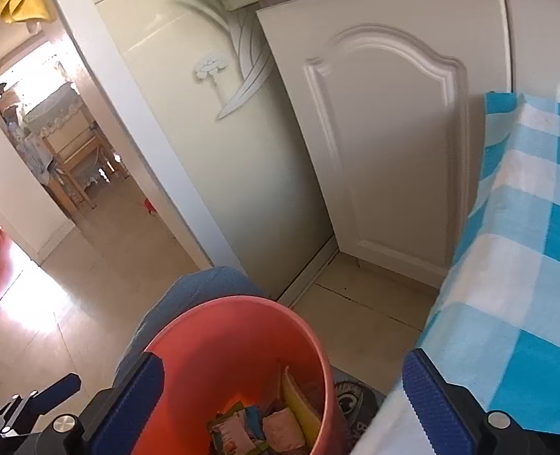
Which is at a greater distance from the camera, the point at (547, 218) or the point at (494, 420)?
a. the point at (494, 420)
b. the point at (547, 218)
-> b
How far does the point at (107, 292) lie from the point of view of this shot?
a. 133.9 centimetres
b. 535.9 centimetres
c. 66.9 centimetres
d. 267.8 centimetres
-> a
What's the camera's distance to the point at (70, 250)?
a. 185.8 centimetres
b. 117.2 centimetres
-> a
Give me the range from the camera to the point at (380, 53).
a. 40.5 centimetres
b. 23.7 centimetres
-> a
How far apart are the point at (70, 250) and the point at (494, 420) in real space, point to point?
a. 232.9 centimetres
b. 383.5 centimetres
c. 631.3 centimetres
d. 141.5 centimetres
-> a
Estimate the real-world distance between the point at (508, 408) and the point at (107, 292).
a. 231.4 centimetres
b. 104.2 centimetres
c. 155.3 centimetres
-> c
